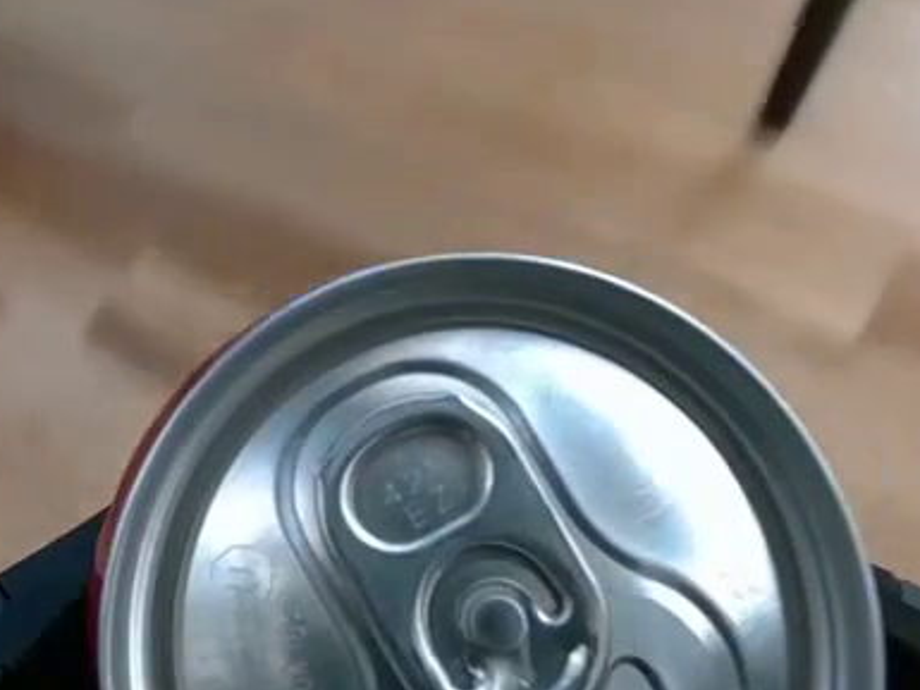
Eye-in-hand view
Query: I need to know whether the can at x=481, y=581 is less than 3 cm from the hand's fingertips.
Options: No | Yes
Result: No
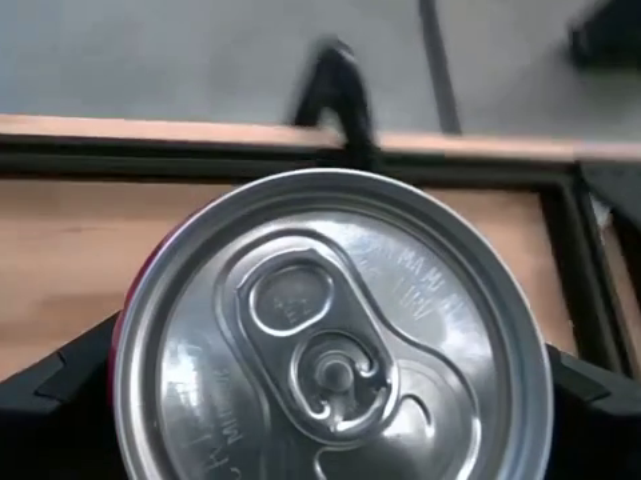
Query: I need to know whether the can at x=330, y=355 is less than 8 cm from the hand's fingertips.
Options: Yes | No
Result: Yes
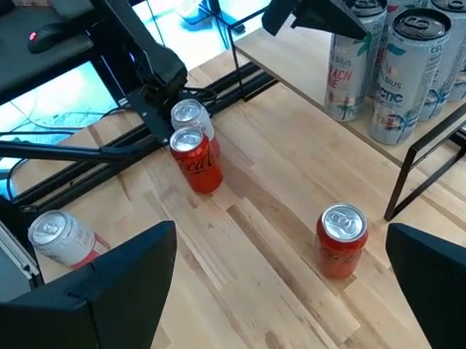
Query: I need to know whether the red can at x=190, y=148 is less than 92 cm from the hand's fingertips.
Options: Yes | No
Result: Yes
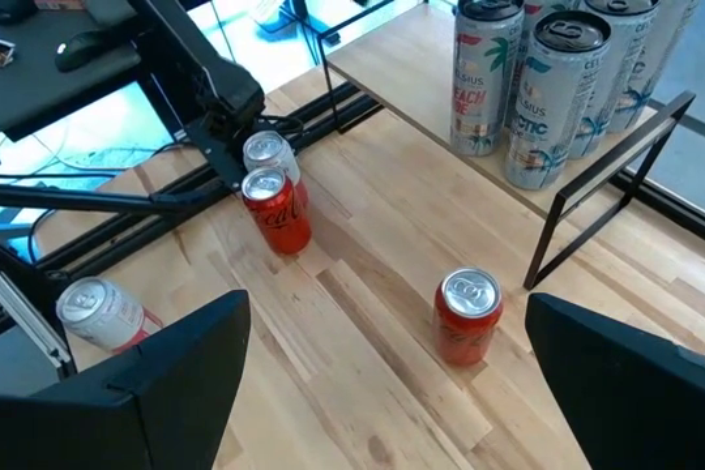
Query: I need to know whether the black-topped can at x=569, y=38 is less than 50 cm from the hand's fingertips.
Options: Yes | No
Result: Yes
